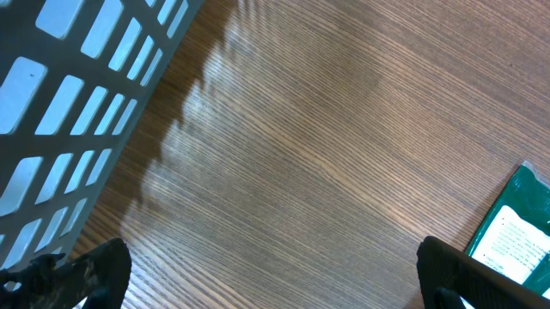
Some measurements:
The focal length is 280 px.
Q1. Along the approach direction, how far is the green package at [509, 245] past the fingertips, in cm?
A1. about 10.8 cm

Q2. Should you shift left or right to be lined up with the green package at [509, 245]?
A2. right

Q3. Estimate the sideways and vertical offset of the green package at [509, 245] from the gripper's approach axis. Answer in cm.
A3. 20.0 cm to the right, then 10.1 cm down

